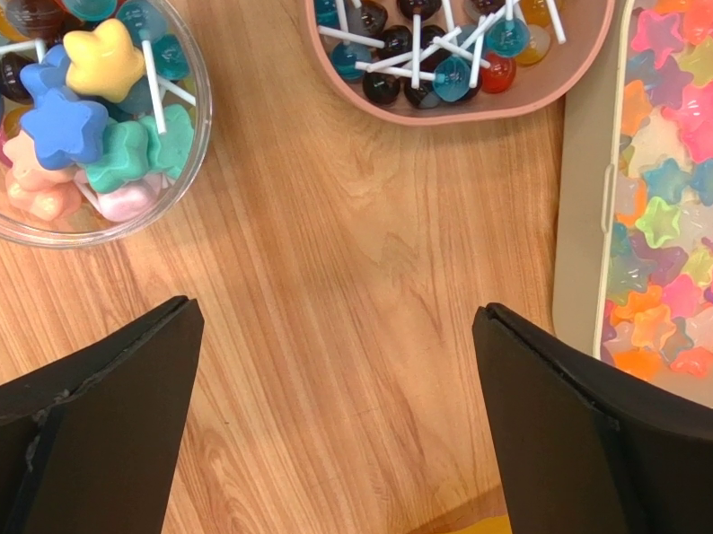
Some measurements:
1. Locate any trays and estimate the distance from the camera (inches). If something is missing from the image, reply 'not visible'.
column 581, row 265, 9.0 in
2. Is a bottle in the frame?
No
